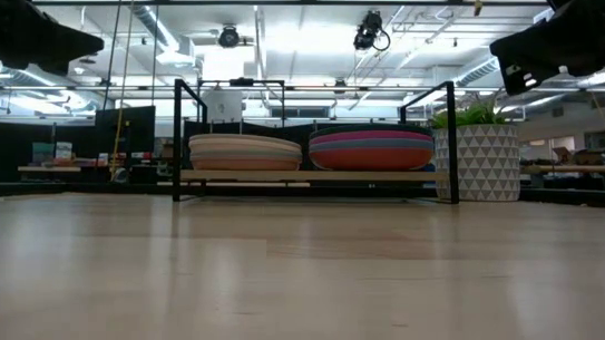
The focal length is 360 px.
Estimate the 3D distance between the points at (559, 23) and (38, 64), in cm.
51.9
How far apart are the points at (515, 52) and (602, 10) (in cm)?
7.1
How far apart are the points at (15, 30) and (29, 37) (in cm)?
2.1
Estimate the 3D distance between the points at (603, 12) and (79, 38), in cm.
49.0
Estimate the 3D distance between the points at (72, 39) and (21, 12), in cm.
4.8
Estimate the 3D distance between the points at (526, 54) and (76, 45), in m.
0.440
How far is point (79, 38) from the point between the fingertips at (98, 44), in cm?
1.9
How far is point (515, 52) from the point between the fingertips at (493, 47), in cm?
1.9
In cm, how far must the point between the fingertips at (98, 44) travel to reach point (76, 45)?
2.2
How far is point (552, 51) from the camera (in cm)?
32.8
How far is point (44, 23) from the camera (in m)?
0.368
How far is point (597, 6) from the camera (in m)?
0.336
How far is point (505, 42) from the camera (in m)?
0.338
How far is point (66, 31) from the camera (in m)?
0.375
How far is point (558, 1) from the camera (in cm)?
37.5
